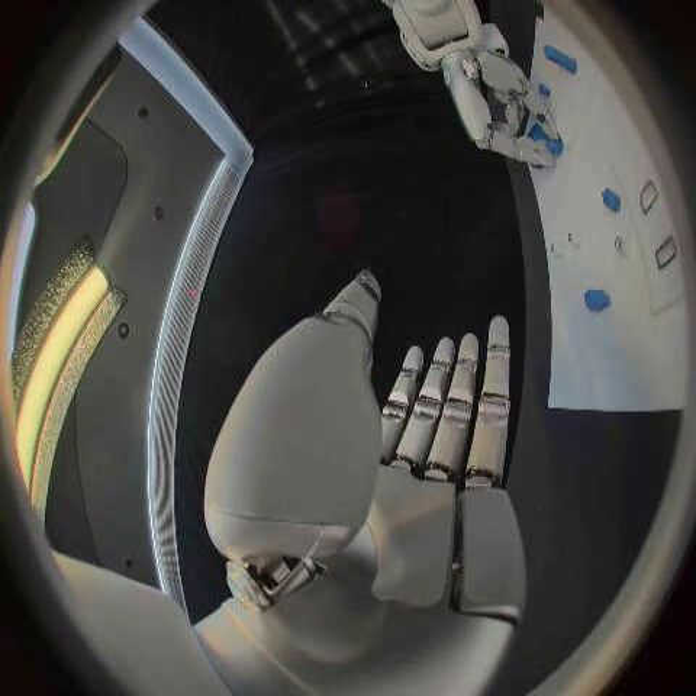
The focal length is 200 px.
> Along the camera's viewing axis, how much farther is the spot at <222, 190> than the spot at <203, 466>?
Something like 48.3 centimetres.
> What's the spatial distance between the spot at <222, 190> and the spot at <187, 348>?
Somewhere around 113.3 centimetres.
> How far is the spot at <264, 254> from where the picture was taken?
The depth is 95.6 centimetres.
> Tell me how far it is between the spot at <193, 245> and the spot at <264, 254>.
approx 78.0 centimetres
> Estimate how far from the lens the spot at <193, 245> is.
The depth is 113.4 centimetres.
